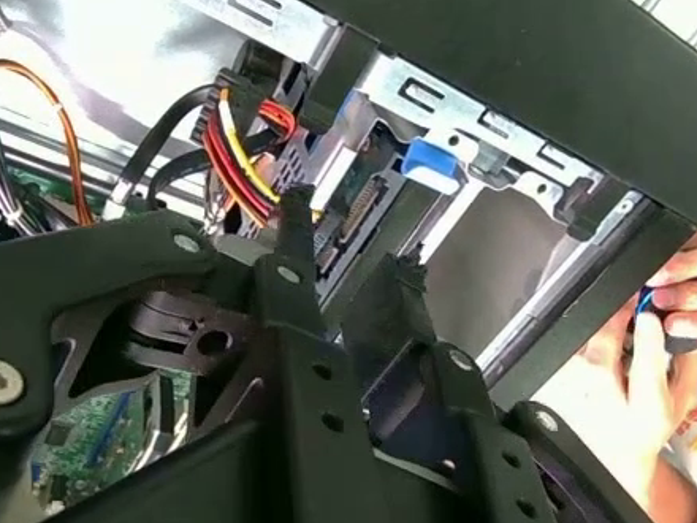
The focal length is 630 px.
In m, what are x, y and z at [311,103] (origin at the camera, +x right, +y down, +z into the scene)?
(-0.009, -0.038, 0.155)

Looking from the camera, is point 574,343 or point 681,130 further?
point 574,343

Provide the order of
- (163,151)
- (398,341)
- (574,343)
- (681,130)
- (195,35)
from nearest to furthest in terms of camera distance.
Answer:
(398,341), (681,130), (574,343), (195,35), (163,151)

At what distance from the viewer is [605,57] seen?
163mm

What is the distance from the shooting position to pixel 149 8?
289 mm

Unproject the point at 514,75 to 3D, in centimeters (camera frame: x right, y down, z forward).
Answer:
(4.0, -4.5, 16.0)

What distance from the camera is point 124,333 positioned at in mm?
99

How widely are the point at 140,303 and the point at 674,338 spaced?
409mm

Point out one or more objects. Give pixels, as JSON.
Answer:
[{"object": "disk wire", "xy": [243, 162]}]

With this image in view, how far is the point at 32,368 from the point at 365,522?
41 mm

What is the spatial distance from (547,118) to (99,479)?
0.355m

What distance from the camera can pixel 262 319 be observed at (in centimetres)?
10.2

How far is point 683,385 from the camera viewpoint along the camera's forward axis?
47.5 cm

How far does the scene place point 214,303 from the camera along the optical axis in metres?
0.111

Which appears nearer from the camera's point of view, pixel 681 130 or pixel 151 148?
pixel 681 130

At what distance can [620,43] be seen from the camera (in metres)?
0.162

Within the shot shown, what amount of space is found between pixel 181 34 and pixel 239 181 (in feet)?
0.534

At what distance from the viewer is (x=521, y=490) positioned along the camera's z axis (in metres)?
0.088
